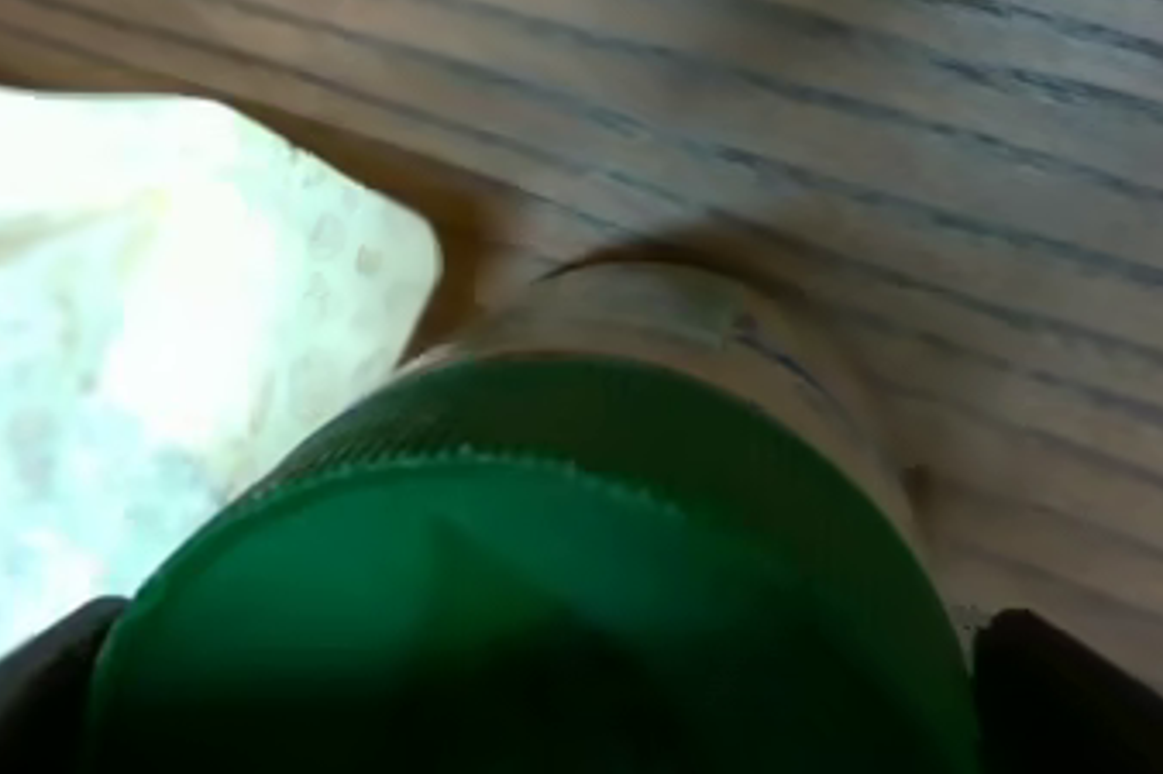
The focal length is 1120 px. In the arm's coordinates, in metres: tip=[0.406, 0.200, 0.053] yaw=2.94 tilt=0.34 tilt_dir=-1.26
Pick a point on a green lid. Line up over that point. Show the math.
Green lid: at (555, 651)
Going straight down, the gripper lands at: (572, 663)
Gap right in the picture ≈ 0.003 m
Gap up in the picture ≈ 0.014 m
Picture right, in the arm's axes = (cos(yaw), sin(yaw)) = (cos(2.94), sin(2.94)) = (-0.980, 0.200)
Picture up, in the arm's axes = (-sin(yaw), cos(yaw)) = (-0.200, -0.980)
Move = gap right · picture right + gap up · picture up = 0.003 · (-0.980, 0.200) + 0.014 · (-0.200, -0.980) = (-0.006, -0.013) m
New position = tip + move = (0.406, 0.200) + (-0.006, -0.013) = (0.400, 0.187) m
Distance to move = √((-0.006)² + (-0.013)²) = 0.014 m
Lined up already (within 0.02 m)? 0.014 < 0.02, so yes
